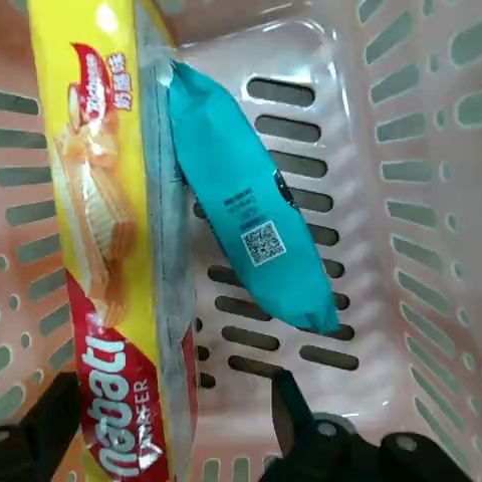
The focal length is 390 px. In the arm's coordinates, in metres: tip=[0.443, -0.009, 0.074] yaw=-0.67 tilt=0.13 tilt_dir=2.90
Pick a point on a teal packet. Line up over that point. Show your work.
Teal packet: at (234, 178)
Where the gripper would land: (177, 378)
Offset right in the picture ≈ 0.021 m
Offset up in the picture ≈ 0.079 m
Picture right, in the arm's axes = (cos(yaw), sin(yaw)) = (cos(-0.67), sin(-0.67)) = (0.784, -0.621)
Picture up, in the arm's axes = (-sin(yaw), cos(yaw)) = (0.621, 0.784)
Move = offset right × picture right + offset up × picture up = 0.021 × (0.784, -0.621) + 0.079 × (0.621, 0.784) = (0.066, 0.049) m
New position = tip + move = (0.443, -0.009) + (0.066, 0.049) = (0.509, 0.040) m
Distance to move = √(0.066² + 0.049²) = 0.082 m
Already lined up (within 0.02 m)? 0.082 ≥ 0.02, so no
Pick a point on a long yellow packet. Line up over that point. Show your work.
Long yellow packet: at (104, 52)
Where the gripper would land: (177, 378)
Offset right in the picture ≈ -0.014 m
Offset up in the picture ≈ 0.115 m
Picture right, in the arm's axes = (cos(yaw), sin(yaw)) = (cos(-0.67), sin(-0.67)) = (0.784, -0.621)
Picture up, in the arm's axes = (-sin(yaw), cos(yaw)) = (0.621, 0.784)
Move = offset right × picture right + offset up × picture up = -0.014 × (0.784, -0.621) + 0.115 × (0.621, 0.784) = (0.060, 0.099) m
New position = tip + move = (0.443, -0.009) + (0.060, 0.099) = (0.503, 0.090) m
Distance to move = √(0.060² + 0.099²) = 0.116 m
Already lined up (within 0.02 m)? 0.116 ≥ 0.02, so no
